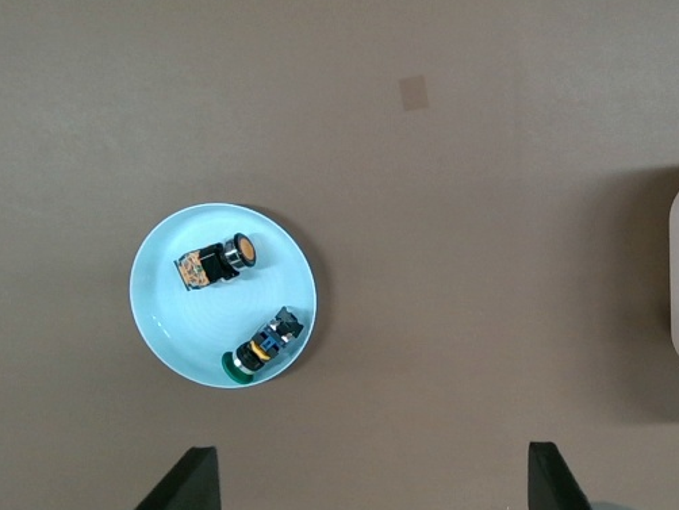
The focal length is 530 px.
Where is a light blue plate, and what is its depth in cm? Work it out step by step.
Pixel: (191, 328)
Endpoints: (130, 295), (315, 295)
Size in the image = 315 - 130 = 185 px
Physical size ≈ 18.5 cm
Distance = focal length * physical size / size in the image = 530 * 18.5 / 185 = 53.0 cm
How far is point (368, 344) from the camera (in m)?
0.531
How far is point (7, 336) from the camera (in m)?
0.550
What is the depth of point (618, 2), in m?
0.467
